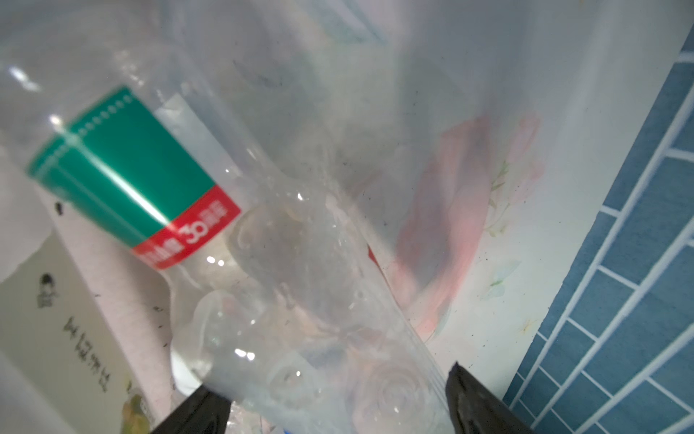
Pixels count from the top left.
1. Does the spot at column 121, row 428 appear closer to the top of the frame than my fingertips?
no
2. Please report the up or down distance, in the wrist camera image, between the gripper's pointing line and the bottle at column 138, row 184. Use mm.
up: 76 millimeters
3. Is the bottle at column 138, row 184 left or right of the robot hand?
left
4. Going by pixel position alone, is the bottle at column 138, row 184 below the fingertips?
no
